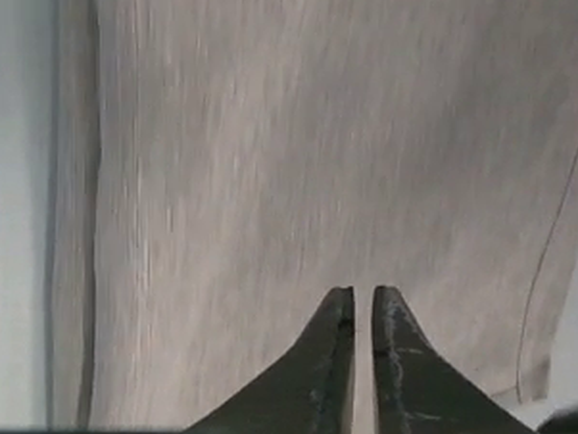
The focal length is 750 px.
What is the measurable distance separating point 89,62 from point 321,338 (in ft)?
0.332

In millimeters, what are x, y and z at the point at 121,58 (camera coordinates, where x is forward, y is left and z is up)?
(181, 39, 38)

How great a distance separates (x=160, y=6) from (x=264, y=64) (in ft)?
0.115

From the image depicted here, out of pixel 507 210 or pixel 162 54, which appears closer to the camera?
pixel 162 54

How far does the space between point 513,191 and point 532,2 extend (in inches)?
3.03

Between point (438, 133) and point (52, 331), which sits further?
point (438, 133)

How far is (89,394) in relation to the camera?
0.217m

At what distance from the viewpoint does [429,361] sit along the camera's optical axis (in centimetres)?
10.3

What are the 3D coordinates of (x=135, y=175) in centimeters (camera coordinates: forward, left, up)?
(19.6, 3.9, 1.1)

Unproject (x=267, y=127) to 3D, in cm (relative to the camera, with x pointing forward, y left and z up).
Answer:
(21.5, 0.6, 2.6)

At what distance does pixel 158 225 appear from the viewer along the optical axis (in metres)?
0.206

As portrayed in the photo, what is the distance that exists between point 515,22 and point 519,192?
7.5cm

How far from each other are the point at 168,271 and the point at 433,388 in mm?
133

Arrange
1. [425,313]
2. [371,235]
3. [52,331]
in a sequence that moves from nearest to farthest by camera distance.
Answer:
[52,331], [371,235], [425,313]

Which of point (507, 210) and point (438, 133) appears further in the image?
point (507, 210)

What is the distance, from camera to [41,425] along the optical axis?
21.4 cm

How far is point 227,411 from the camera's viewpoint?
8.9cm

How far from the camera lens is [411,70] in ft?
0.788

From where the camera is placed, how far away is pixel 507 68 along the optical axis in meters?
0.270

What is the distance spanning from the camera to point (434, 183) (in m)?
0.269

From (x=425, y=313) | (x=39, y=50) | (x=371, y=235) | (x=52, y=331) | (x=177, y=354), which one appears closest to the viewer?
(x=39, y=50)

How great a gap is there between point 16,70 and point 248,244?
0.275 feet

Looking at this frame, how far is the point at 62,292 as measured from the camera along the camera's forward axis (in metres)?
0.197
